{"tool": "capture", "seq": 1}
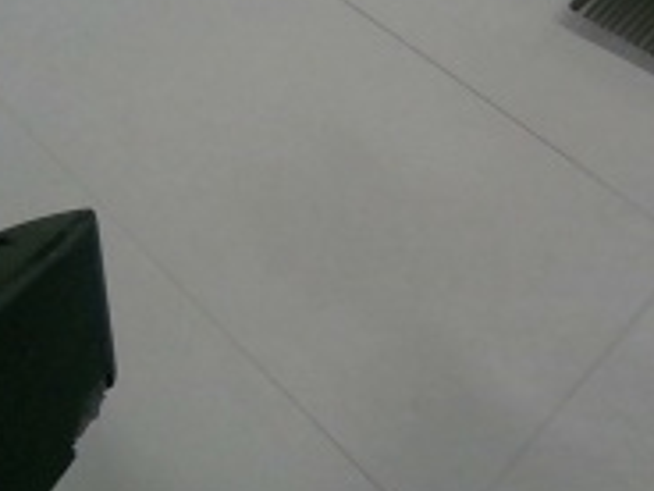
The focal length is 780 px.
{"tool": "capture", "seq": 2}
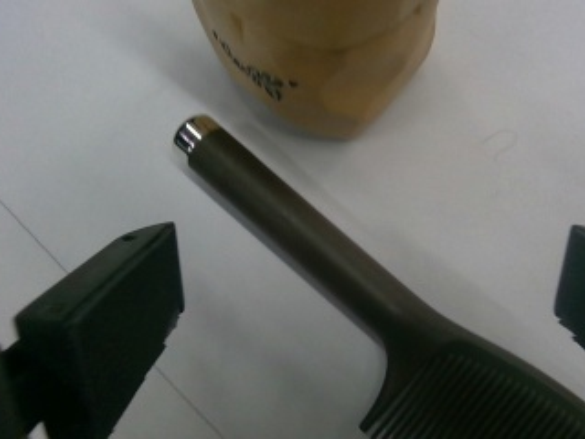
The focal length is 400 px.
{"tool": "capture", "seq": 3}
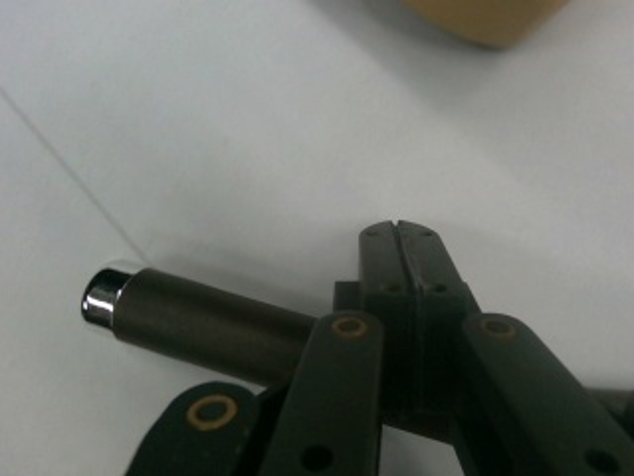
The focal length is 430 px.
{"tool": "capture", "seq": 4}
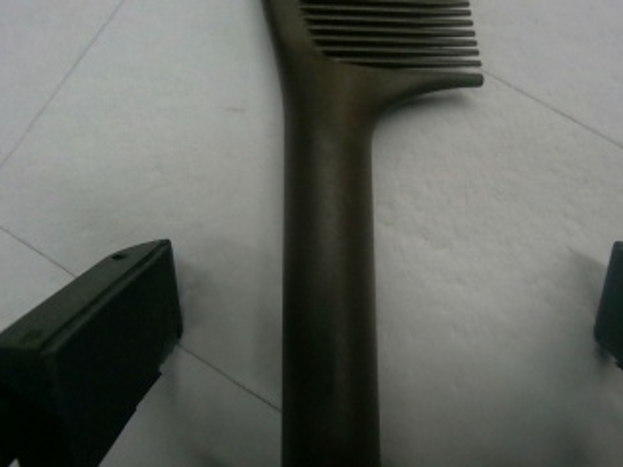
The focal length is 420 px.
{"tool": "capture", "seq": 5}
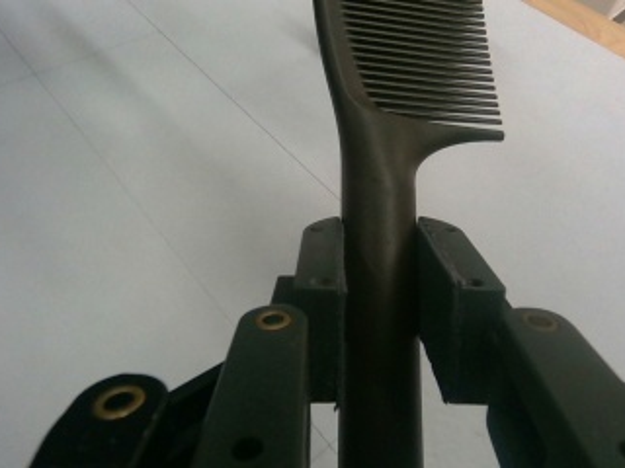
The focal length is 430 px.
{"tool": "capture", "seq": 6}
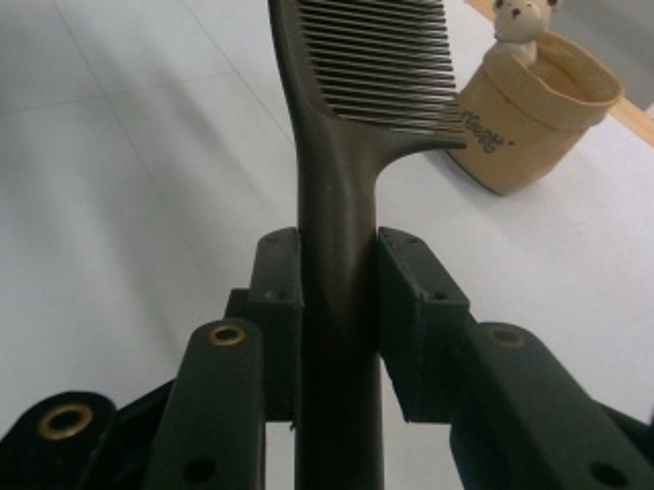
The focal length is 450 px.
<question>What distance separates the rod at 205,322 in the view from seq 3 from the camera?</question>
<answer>About 10.2 centimeters.</answer>
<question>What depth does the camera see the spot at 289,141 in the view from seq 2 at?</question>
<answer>About 15.8 centimeters.</answer>
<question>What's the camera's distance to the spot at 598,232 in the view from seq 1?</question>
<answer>About 18.8 centimeters.</answer>
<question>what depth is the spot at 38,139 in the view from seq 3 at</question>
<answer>About 13.3 centimeters.</answer>
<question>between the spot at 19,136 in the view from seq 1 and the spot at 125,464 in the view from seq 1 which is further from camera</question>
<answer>The spot at 19,136 in the view from seq 1.</answer>
